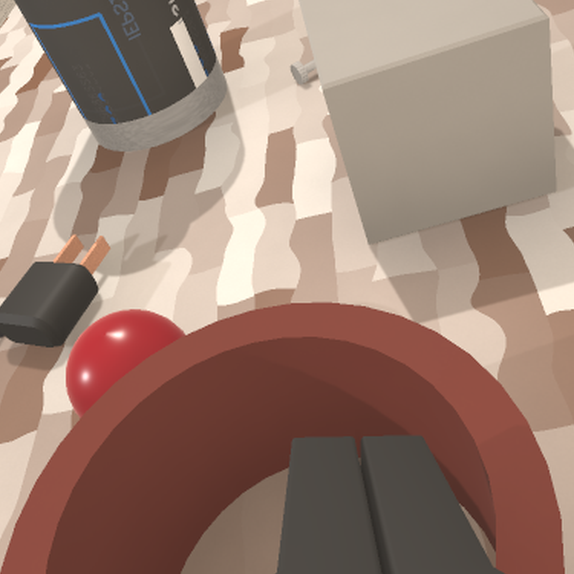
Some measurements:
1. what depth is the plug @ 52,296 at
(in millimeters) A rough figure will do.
Roughly 227 mm
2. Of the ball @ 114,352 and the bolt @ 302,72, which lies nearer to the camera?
The ball
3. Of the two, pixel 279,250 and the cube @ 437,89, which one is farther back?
Pixel 279,250
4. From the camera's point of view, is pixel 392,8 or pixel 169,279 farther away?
Pixel 169,279
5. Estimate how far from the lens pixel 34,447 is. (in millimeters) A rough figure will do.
Roughly 206 mm
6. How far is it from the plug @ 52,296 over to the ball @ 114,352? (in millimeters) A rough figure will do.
Roughly 65 mm
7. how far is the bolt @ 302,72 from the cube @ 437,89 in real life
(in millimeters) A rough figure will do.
Roughly 124 mm
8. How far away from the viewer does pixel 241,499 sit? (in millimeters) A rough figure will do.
Roughly 174 mm
